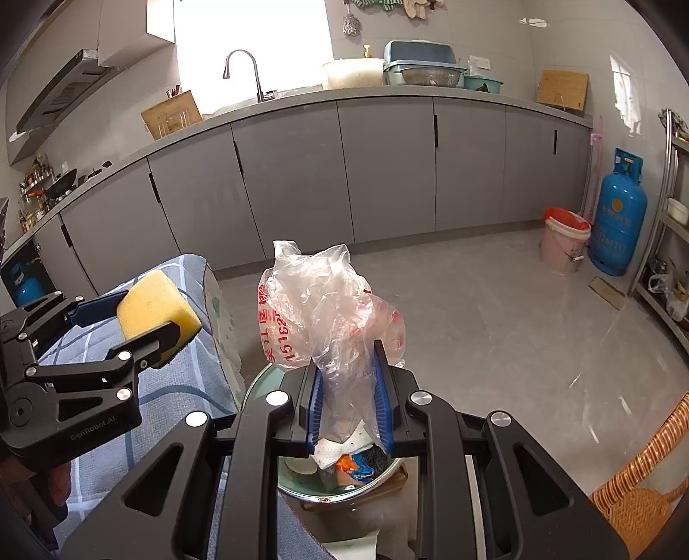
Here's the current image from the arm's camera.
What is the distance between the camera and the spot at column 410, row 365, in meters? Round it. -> ~0.77 m
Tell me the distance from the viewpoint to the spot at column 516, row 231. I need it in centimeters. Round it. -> ~133 cm
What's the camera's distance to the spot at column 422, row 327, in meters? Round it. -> ~0.89 m
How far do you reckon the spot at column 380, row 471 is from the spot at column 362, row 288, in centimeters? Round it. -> ~32 cm
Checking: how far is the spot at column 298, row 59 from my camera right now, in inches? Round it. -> ~44 in
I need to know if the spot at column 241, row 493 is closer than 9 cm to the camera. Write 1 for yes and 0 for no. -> 1
